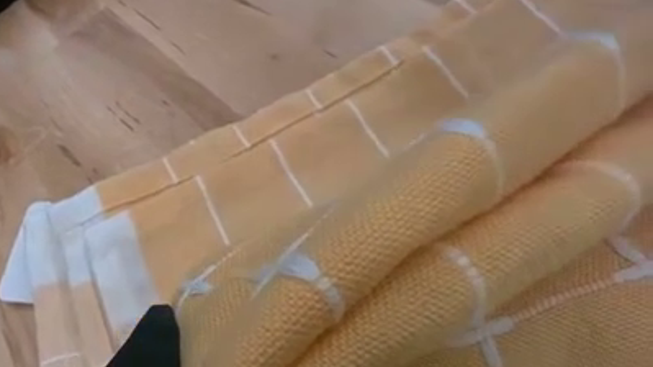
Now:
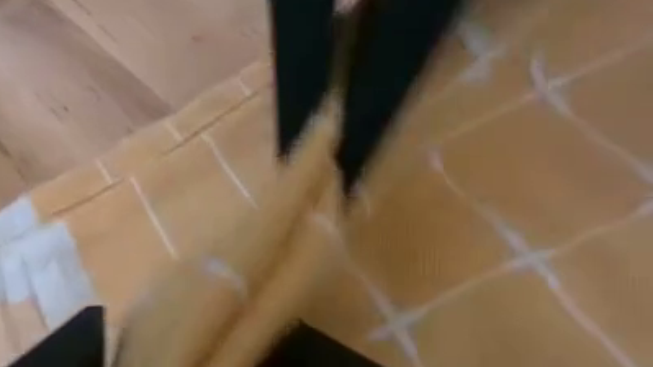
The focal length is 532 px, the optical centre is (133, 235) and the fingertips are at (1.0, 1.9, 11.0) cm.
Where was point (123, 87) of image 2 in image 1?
[197, 102]
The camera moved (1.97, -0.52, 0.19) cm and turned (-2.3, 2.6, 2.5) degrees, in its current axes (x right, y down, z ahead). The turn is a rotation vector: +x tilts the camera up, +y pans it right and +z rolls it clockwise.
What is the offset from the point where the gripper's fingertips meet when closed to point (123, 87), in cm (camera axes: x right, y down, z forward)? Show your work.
In image 1: (197, 102)
Lens distortion: small
Without the rotation = (197, 102) rotated by (2.3, -2.6, -2.5) degrees = (167, 78)
Shift in x = 167 - 123 = 44 px
Pixels from centre = 167 - 133 = 34 px
Depth = (focal length * move right - pixels from centre * move ahead) / shift = (532 * 1.97 - 34 * 0.19) / 44 = (1048.04 - 6.46) / 44 = 1041.58 / 44 = 23.7 cm
Right of the camera = (x - centre x) * depth / focal length = (123 - 133) * 23.7 / 532 = -0.4 cm
Down from the camera = (y - centre y) * depth / focal length = (87 - 235) * 23.7 / 532 = -6.6 cm
Offset = (right, down, depth) - fingertips = (-0.4, -6.6, 23.7) - (1.0, 1.9, 11.0) = (-1.4, -8.5, 12.7) cm
Between the fingers? no
